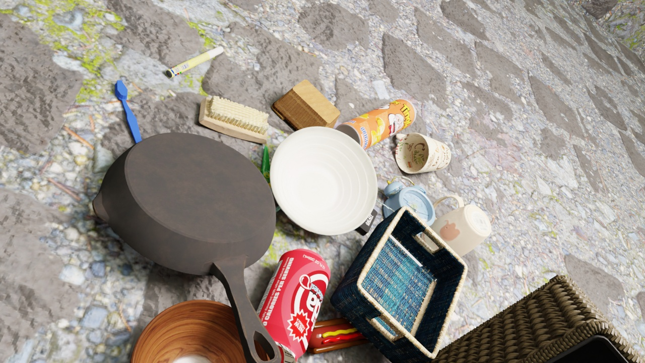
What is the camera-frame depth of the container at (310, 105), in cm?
83.0
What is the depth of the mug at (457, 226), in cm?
84.1
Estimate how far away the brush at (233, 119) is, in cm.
74.6
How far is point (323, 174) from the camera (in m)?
0.71
